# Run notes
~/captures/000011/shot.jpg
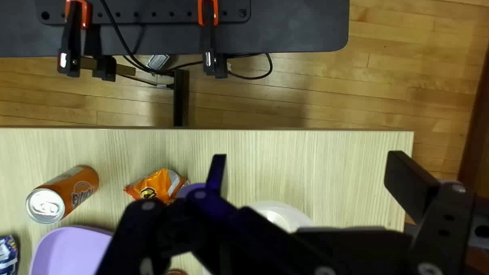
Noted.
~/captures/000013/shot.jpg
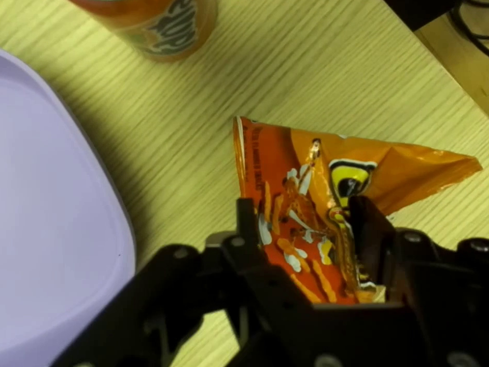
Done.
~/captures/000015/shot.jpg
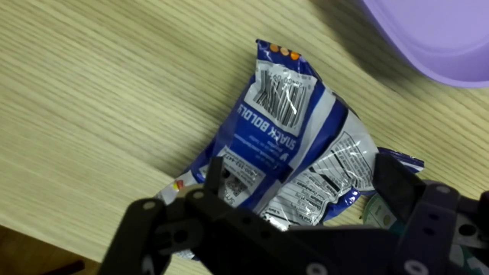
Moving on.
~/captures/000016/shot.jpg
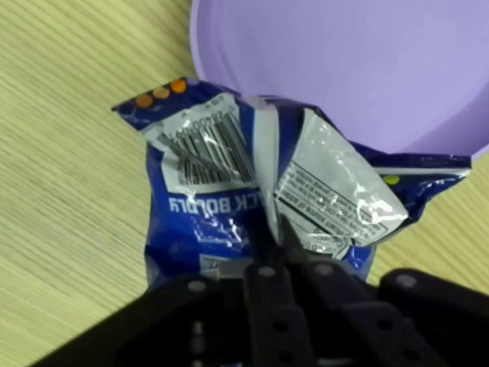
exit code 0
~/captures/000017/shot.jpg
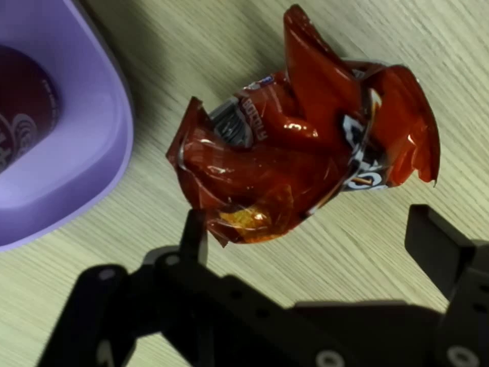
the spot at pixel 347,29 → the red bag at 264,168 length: 8.7 centimeters
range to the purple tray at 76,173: 23.7 centimeters
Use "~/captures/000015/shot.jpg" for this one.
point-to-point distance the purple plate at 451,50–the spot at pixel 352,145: 10.0 centimeters
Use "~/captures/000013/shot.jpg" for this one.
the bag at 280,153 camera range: 18.7 centimeters
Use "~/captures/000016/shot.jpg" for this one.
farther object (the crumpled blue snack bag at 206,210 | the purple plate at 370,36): the purple plate
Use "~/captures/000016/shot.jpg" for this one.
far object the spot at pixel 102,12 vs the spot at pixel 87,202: the spot at pixel 87,202
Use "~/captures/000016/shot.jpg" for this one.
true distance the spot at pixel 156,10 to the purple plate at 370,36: 12.1 centimeters
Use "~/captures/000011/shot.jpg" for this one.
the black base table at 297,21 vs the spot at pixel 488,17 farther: the spot at pixel 488,17
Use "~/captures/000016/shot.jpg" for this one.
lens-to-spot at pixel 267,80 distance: 29.2 centimeters
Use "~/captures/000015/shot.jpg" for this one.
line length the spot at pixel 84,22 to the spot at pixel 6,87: 6.6 centimeters
